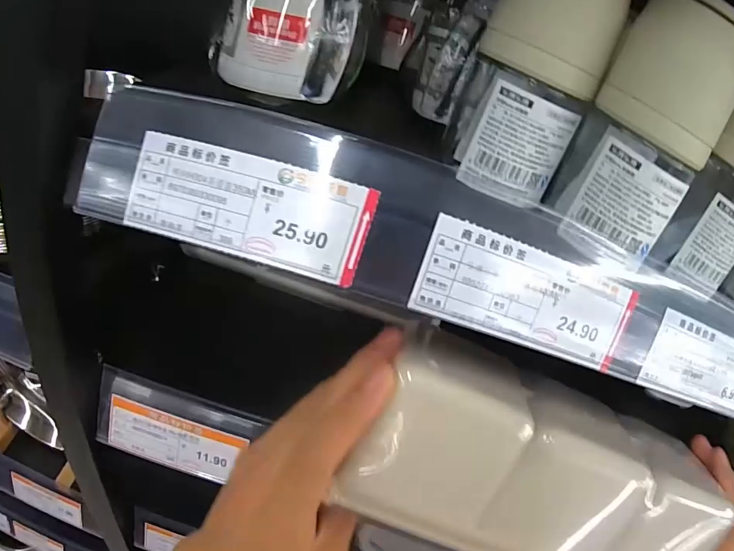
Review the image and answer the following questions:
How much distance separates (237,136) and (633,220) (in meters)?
0.16

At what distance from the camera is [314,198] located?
6.85 inches

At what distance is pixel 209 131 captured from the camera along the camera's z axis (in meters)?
0.17

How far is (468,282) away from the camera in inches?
7.12

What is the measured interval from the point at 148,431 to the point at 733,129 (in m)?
0.36

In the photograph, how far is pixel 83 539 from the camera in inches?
18.15

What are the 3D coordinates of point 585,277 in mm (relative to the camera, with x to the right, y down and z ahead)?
(89, -1, 181)

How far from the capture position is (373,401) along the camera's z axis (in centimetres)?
18.5

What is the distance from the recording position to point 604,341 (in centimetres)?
18.6

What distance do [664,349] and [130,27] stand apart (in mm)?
425

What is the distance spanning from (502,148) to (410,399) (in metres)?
0.11

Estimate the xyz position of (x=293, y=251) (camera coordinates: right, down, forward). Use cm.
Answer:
(-2.7, -0.9, 17.7)

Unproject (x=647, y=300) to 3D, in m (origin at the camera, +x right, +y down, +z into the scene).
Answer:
(0.123, 0.008, 0.183)

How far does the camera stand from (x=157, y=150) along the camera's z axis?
16.8cm

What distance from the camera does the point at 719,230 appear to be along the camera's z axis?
175 millimetres

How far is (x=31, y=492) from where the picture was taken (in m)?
0.38

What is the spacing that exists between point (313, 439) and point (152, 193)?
11.7cm
